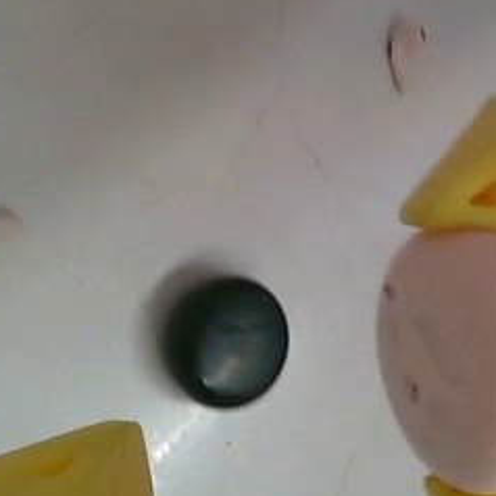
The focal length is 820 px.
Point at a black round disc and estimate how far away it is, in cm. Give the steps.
Position in the image: (228, 338)
Opposite edges: (180, 387), (272, 295)
Apparent size = sqrt((272 - 180)^2 + (387 - 295)^2) = 130 px
Real size: about 4.6 cm
Depth = focal length * real size / apparent size = 820 * 4.6 / 130 = 29.0 cm
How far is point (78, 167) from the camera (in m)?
0.287
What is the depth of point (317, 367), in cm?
34.3
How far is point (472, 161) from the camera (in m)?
0.148
